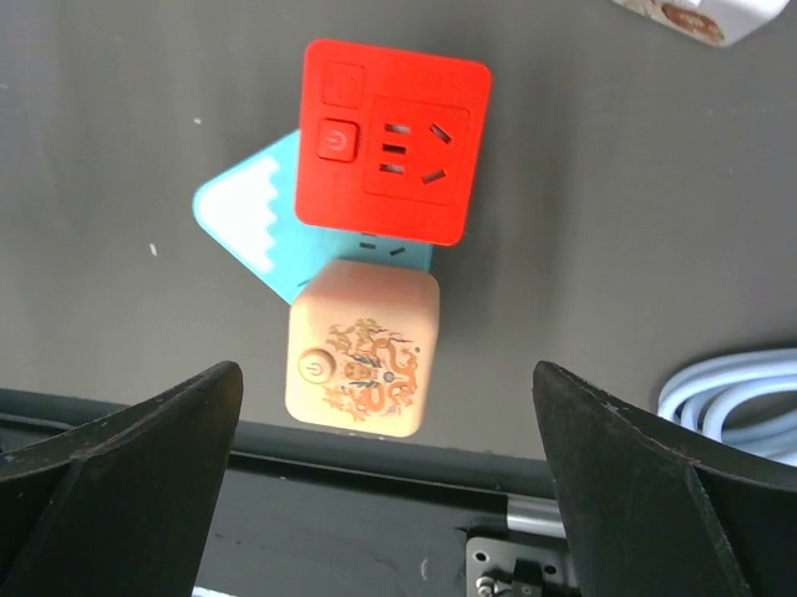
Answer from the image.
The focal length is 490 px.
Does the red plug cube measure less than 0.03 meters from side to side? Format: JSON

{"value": false}

